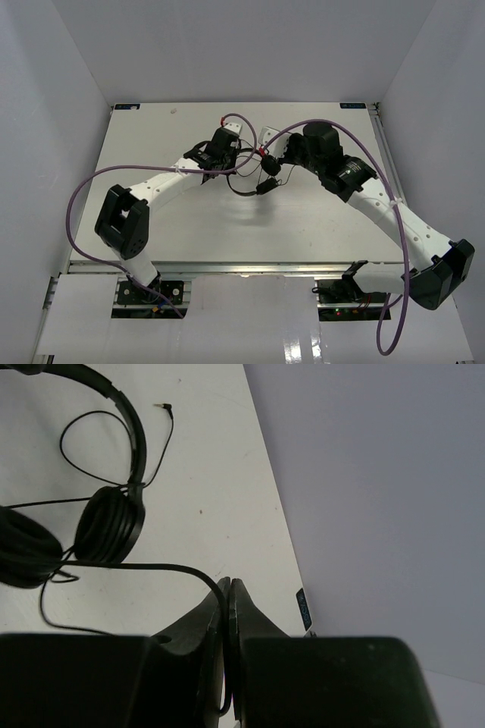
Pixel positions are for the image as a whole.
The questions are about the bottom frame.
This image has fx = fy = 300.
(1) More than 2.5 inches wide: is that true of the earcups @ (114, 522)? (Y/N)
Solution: N.
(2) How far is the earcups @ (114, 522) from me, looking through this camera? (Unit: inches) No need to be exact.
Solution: 9 inches.
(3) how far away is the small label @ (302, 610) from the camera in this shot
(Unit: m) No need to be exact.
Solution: 0.72 metres.
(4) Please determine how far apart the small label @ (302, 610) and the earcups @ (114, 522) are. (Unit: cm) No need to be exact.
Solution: 58 centimetres.
